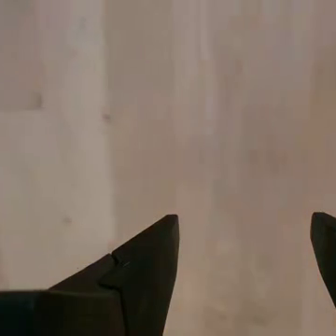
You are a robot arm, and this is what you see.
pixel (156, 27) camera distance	200 millimetres
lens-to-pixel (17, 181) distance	243 millimetres
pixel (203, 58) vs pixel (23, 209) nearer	Pixel (203, 58)
